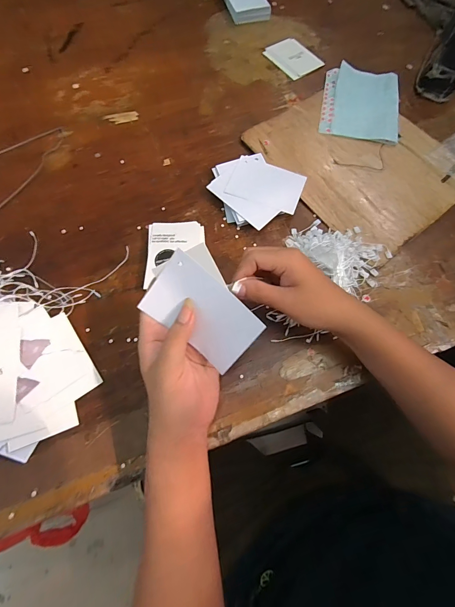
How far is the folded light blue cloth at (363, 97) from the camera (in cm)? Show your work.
Edges: (344, 60), (344, 137)
True size ≈ 13.0 cm
Size in the image = 137 − 60 = 77 px
Focal length ≈ 320 px
Distance = focal length × true size ÷ size in the image = 320 × 13.0 ÷ 77 = 54.0 cm
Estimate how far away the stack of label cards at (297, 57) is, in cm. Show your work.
Edges: (262, 52), (324, 64)
True size ≈ 11.6 cm
Size in the image = √((324 − 262)² + (64 − 52)²) = 63 px
Distance = focal length × true size ÷ size in the image = 320 × 11.6 ÷ 63 = 58.9 cm
